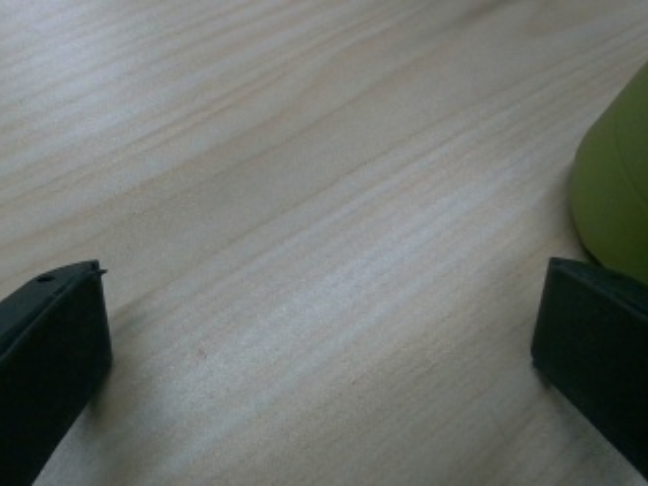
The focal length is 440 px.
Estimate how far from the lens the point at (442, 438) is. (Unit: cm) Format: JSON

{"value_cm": 9.2}

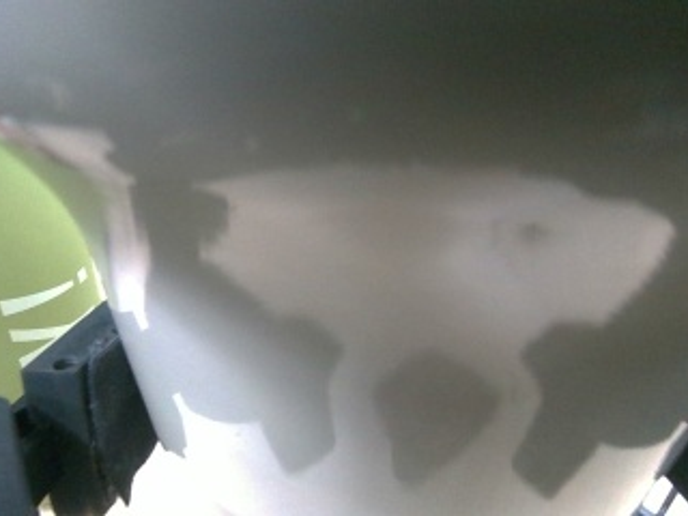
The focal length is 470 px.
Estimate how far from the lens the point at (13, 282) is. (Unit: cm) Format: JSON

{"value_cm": 19.0}

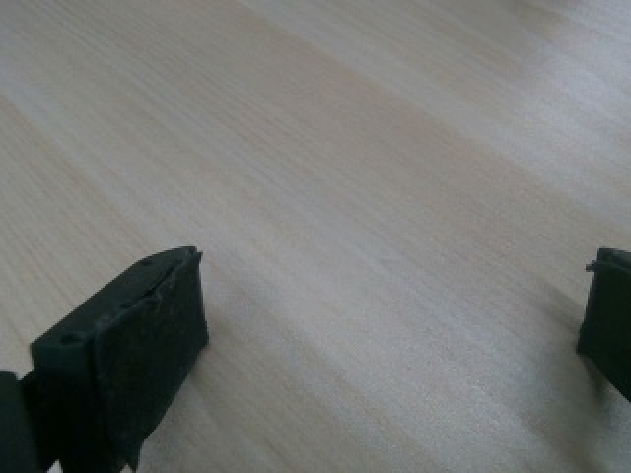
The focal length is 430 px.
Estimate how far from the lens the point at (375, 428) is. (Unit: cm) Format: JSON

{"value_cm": 9.0}

